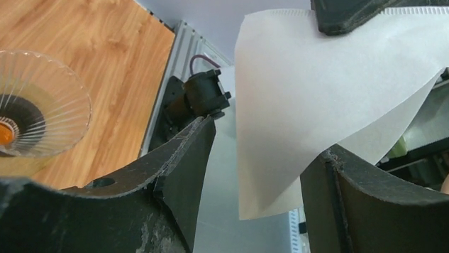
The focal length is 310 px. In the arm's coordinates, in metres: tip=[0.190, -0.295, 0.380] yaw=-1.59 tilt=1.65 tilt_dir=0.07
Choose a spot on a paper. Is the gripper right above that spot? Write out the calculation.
Paper: pixel (333, 89)
Going straight down, the gripper lands at: (251, 121)
Gap right in the picture ≈ 0.004 m
Gap up in the picture ≈ -0.004 m
Picture right, in the arm's axes = (cos(yaw), sin(yaw)) = (cos(-1.59), sin(-1.59)) = (-0.019, -1.000)
Picture up, in the arm's axes = (-sin(yaw), cos(yaw)) = (1.000, -0.019)
Move = gap right · picture right + gap up · picture up = 0.004 · (-0.019, -1.000) + (-0.004) · (1.000, -0.019) = (-0.004, -0.004) m
Goal = tip + move = (0.190, -0.295) + (-0.004, -0.004) = (0.186, -0.299) m
Length of the move = √((-0.004)² + (-0.004)²) = 0.006 m
Lined up (within 0.02 m)? 0.006 < 0.02, so yes
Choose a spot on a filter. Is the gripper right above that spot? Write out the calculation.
Filter: pixel (24, 99)
Going straight down, the gripper lands at: (251, 121)
Gap right in the picture ≈ -0.071 m
Gap up in the picture ≈ 0.101 m
Picture right, in the arm's axes = (cos(yaw), sin(yaw)) = (cos(-1.59), sin(-1.59)) = (-0.019, -1.000)
Picture up, in the arm's axes = (-sin(yaw), cos(yaw)) = (1.000, -0.019)
Move = gap right · picture right + gap up · picture up = -0.071 · (-0.019, -1.000) + 0.101 · (1.000, -0.019) = (0.102, 0.069) m
Goal = tip + move = (0.190, -0.295) + (0.102, 0.069) = (0.292, -0.226) m
Length of the move = √(0.102² + 0.069²) = 0.123 m
Lined up (within 0.02 m)? 0.123 ≥ 0.02, so no
